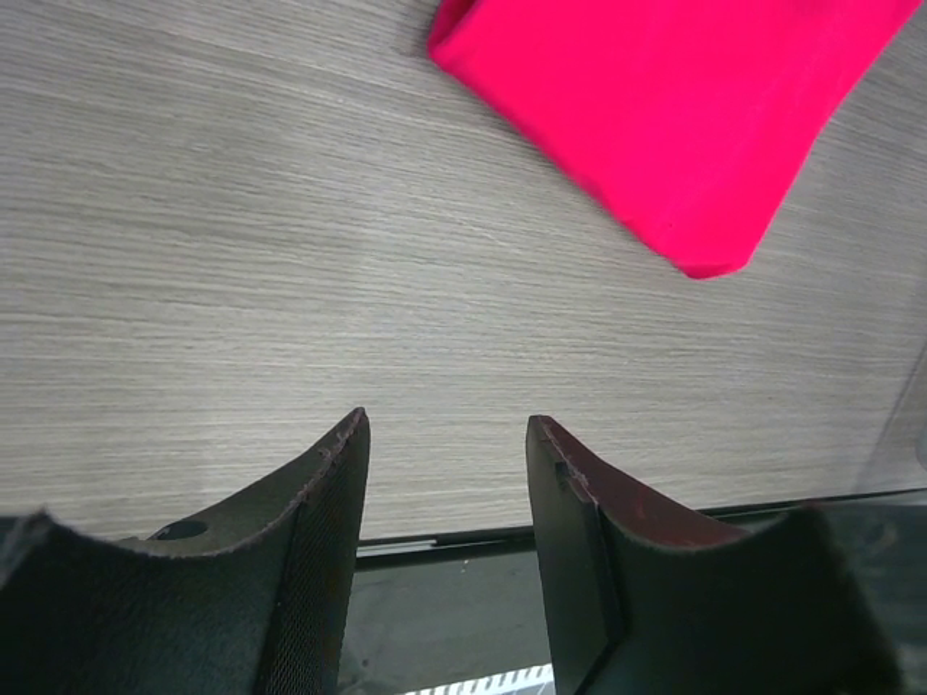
the cloth near (684, 109) forward offset from fingertips along the gripper's pointing direction (cm): 19.2
the cloth near (684, 109) offset left or right of the jaws (cm; count right as positive): 11.5
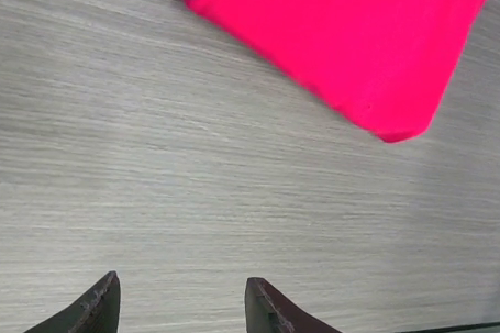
the cloth near (371, 35) forward offset from fingertips along the gripper's pointing direction (cm): 19.7
the cloth near (371, 35) offset left or right of the jaws (cm; count right as positive): 12.2
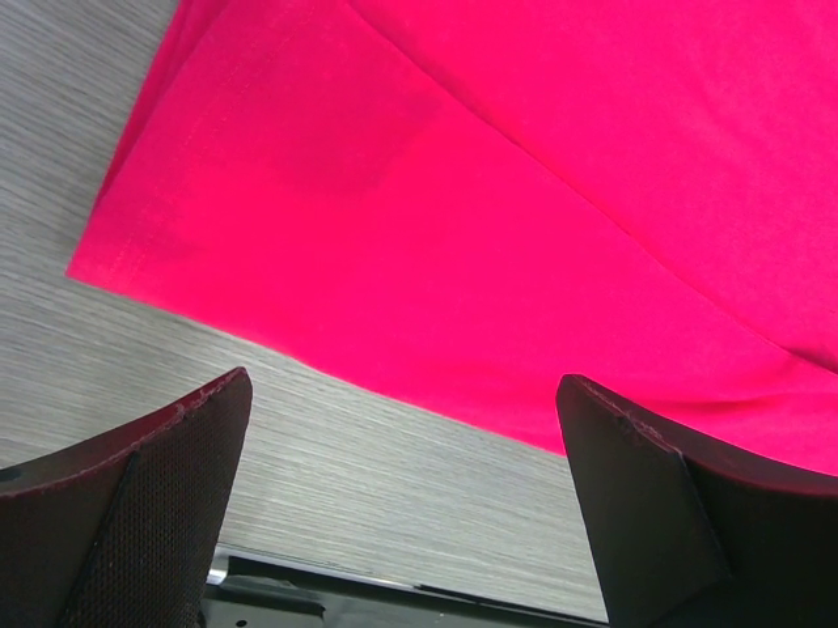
the cloth near (458, 203) forward offset from fingertips along the gripper's pointing direction (cm): 10.2
the cloth near (458, 203) offset left or right of the jaws (cm; positive means right): 2.1
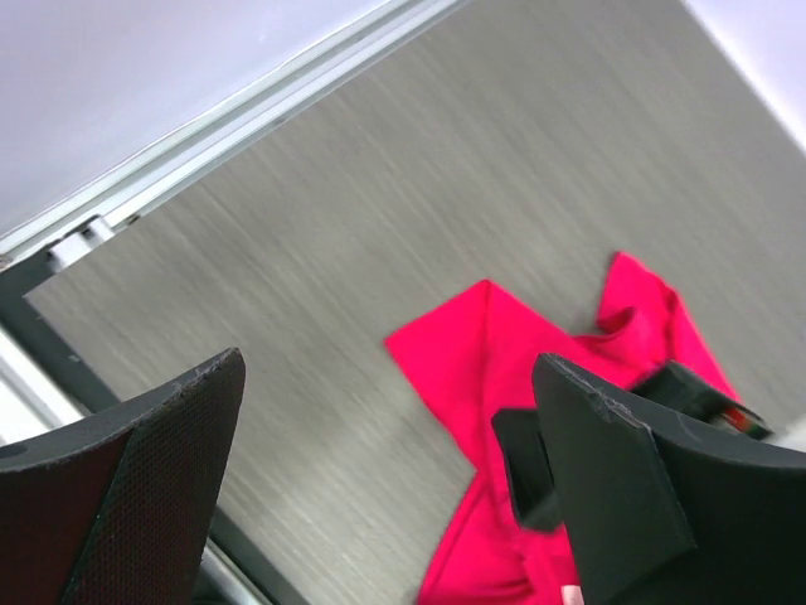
the cloth near (466, 356) forward offset from fingertips along the gripper's pointing direction (cm): 14.3
the cloth near (466, 356) offset left or right of the jaws (cm; positive means right): 5.5
